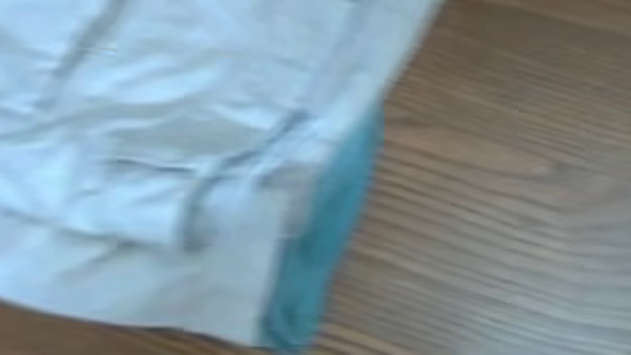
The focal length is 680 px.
1. What depth does the camera see the surface at <358, 159> at?
(A) 25.0 cm (B) 17.5 cm (C) 50.5 cm (D) 35.5 cm
D
2. Which would the camera see as farther away: the surface at <55, 174> or the surface at <533, 316>?
(A) the surface at <533, 316> (B) the surface at <55, 174>
A
3. For this image, is the surface at <583, 44> less than 54 cm away from the camera?
(A) No (B) Yes
B
4. Work out how far the surface at <26, 140> is from the camera's viewpoint.
(A) 30.4 cm (B) 20.0 cm (C) 46.1 cm (D) 13.2 cm
A
